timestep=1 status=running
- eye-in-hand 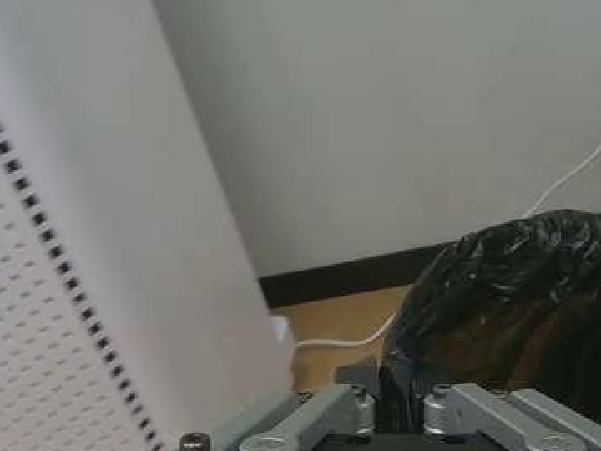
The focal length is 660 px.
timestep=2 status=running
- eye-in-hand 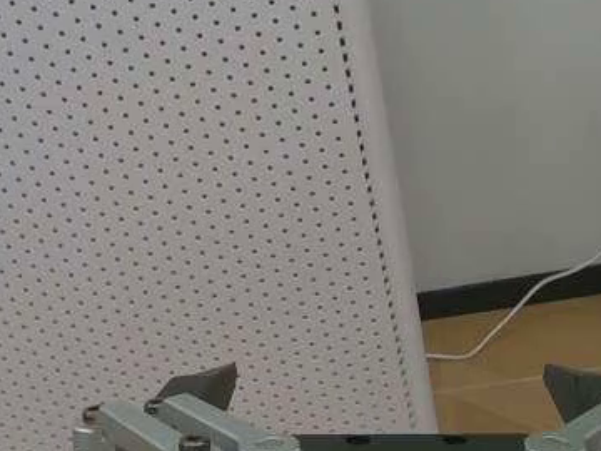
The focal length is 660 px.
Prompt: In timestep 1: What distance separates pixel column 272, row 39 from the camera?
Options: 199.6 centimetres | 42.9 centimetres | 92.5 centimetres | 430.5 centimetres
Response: 92.5 centimetres

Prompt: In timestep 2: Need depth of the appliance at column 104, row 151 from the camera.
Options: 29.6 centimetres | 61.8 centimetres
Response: 61.8 centimetres

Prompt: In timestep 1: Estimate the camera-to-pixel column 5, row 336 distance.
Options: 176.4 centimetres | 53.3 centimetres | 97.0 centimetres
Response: 53.3 centimetres

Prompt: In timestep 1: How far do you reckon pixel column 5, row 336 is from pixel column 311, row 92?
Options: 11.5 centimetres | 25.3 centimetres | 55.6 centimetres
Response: 55.6 centimetres

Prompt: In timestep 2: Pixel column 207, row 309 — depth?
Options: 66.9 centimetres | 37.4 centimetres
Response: 66.9 centimetres

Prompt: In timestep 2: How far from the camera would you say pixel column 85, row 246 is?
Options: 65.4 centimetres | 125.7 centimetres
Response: 65.4 centimetres

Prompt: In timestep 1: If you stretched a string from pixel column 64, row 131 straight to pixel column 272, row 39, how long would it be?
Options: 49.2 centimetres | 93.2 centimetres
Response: 49.2 centimetres

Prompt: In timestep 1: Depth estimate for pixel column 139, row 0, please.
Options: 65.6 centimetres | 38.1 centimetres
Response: 65.6 centimetres

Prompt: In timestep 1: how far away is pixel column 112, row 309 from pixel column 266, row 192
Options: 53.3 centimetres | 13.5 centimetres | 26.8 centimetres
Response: 53.3 centimetres

